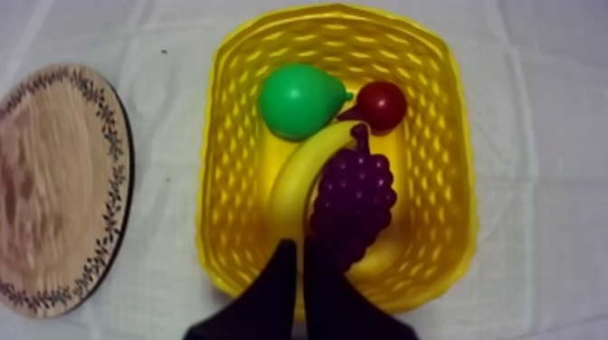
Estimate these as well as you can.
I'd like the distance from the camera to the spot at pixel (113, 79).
35.5 cm.
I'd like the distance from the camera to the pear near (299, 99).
28.5 cm.
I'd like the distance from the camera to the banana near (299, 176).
29.0 cm.
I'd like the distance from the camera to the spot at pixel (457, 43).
36.6 cm.
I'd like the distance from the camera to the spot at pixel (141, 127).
34.0 cm.
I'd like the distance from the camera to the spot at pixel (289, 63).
30.2 cm.
